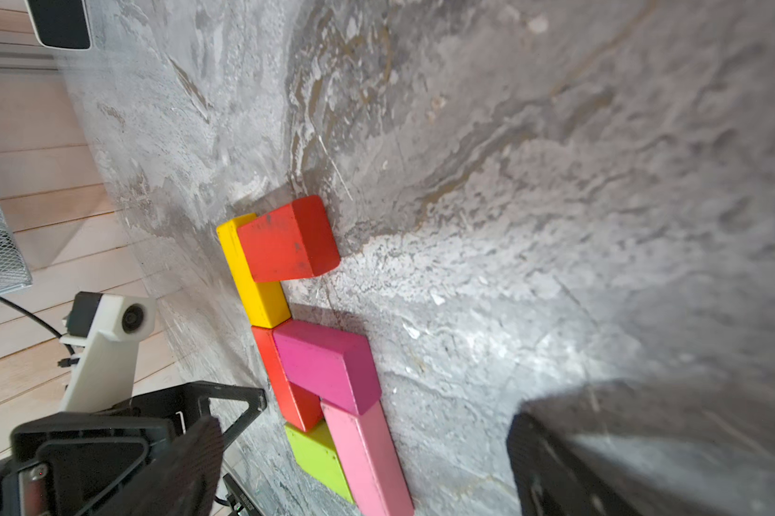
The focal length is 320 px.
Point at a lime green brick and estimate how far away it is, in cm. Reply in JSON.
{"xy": [312, 445], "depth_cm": 18.7}
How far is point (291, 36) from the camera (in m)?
0.113
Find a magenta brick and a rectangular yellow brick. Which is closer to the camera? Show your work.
Magenta brick: pixel (324, 356), depth ≈ 13.8 cm
Rectangular yellow brick: pixel (268, 312), depth ≈ 17.7 cm
Compare the depths: 13.8 < 17.7
Closer to the camera: magenta brick
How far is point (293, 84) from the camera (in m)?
0.120
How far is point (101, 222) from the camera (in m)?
0.606
